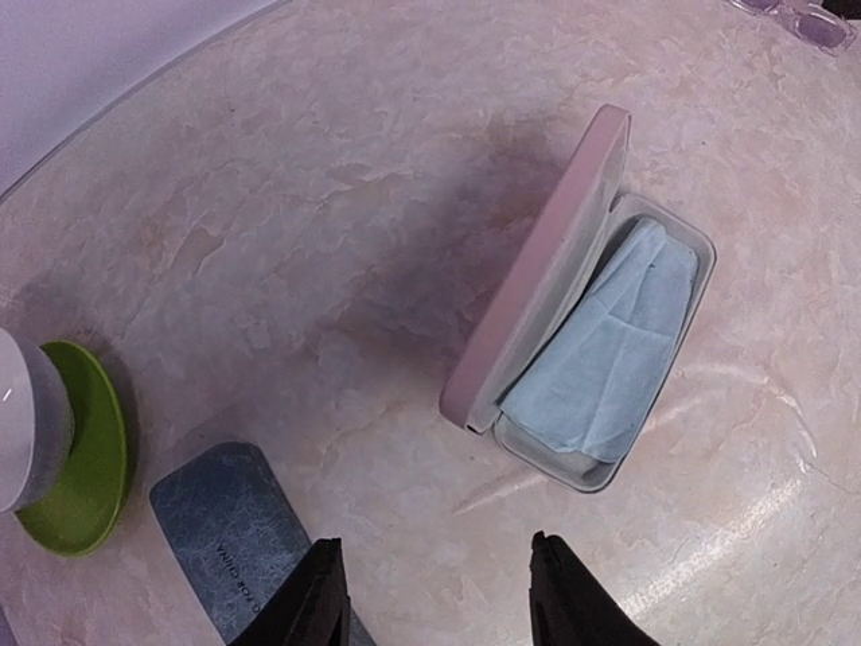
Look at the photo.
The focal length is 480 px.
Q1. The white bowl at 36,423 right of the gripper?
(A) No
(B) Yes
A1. (A)

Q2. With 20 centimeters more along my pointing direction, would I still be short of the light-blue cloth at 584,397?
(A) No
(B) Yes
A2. (A)

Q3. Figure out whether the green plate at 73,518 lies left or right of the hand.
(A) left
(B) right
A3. (A)

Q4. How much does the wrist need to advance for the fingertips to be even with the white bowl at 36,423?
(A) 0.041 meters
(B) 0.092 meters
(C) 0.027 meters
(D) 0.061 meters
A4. (B)

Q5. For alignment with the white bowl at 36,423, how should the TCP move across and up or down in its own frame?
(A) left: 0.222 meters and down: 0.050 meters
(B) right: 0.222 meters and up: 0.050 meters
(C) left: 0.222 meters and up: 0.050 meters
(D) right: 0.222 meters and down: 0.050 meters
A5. (A)

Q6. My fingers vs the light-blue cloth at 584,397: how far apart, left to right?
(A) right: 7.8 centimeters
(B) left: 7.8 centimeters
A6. (A)

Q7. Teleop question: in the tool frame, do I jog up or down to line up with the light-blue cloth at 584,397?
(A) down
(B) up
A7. (A)

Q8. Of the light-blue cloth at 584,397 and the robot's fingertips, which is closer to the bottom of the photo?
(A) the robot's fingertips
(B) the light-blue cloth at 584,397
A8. (A)

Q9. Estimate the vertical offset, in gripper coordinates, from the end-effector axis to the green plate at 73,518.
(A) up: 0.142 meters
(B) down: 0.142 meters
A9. (B)

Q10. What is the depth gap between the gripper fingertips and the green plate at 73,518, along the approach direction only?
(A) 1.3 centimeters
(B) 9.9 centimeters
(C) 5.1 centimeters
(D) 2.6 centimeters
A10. (B)

